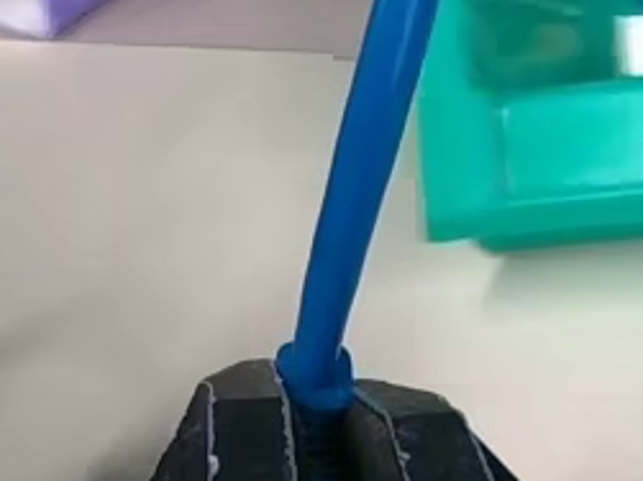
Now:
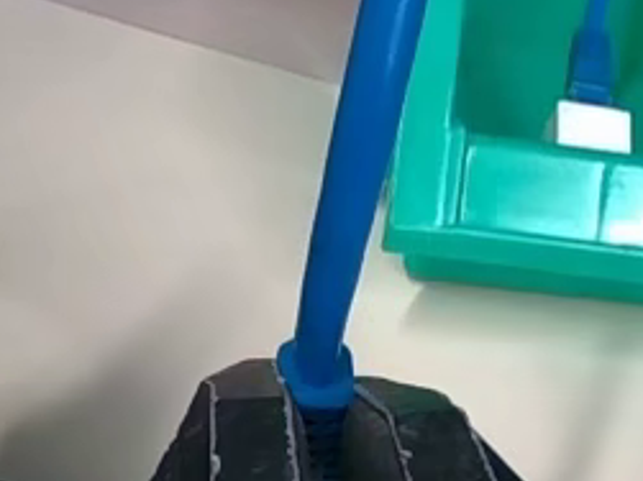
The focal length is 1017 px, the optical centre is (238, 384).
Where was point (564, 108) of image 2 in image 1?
[629, 27]
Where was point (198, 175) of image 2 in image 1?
[262, 190]
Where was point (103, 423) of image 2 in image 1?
hidden
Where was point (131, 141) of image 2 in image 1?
[194, 171]
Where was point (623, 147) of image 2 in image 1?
out of view
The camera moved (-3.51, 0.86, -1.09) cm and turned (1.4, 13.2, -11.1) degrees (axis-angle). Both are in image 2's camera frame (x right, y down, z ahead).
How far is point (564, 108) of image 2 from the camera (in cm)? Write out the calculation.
Match in image 1: (629, 27)
Lens distortion: small
Without the rotation = (629, 27) rotated by (-1.4, -13.2, 11.1) degrees = (431, 131)
Parallax in x = 431 - 564 = -133 px
Pixels from centre = 431 - 238 = 193 px
Depth = (focal length * move right - pixels from centre * move ahead) / parallax = (1017 * (-3.51) - 193 * (-1.09)) / (-133) = (-3569.67 - (-210.37)) / (-133) = -3359.3 / (-133) = 25.3 cm
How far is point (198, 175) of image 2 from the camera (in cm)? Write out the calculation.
Match in image 1: (262, 190)
Lens distortion: small
Without the rotation = (262, 190) rotated by (-1.4, -13.2, 11.1) degrees = (62, 198)
Parallax in x = 62 - 198 = -136 px
Pixels from centre = 62 - 238 = -176 px
Depth = (focal length * move right - pixels from centre * move ahead) / parallax = (1017 * (-3.51) - (-176) * (-1.09)) / (-136) = (-3569.67 - 191.84) / (-136) = -3761.51 / (-136) = 27.7 cm
